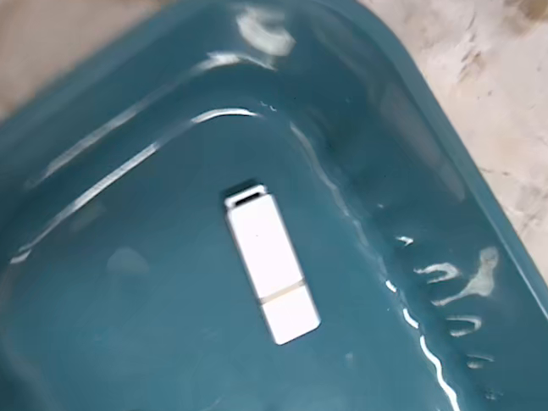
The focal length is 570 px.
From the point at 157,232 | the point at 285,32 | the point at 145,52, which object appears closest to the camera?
the point at 145,52

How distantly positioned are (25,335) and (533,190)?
0.700 ft

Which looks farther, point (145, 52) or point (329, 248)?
point (329, 248)

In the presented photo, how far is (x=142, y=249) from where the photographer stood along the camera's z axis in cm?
20.9

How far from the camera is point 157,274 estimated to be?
0.687ft

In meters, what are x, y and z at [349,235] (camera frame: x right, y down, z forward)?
(0.029, 0.013, 0.229)

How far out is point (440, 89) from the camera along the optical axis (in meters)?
0.251

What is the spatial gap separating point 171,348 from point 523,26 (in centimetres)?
19.2

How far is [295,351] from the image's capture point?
0.219 m

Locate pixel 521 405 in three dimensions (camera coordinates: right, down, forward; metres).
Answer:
(0.091, 0.071, 0.211)

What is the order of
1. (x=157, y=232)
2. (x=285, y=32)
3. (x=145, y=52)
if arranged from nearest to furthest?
1. (x=145, y=52)
2. (x=285, y=32)
3. (x=157, y=232)

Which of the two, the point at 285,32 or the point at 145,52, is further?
the point at 285,32

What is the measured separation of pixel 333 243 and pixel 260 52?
0.243ft

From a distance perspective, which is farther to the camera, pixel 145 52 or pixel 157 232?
pixel 157 232

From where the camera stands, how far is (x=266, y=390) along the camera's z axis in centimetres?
21.5

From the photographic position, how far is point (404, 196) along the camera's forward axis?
0.203 metres

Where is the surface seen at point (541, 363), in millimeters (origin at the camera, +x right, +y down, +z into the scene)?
(87, 50, 191)

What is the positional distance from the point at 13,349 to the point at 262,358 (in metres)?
0.092

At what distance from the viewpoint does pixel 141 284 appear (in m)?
0.207

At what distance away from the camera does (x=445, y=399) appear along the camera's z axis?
0.232 meters

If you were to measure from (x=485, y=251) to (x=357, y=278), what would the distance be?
5.7 cm

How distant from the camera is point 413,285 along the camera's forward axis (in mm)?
229

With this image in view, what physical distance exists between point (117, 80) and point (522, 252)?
126mm
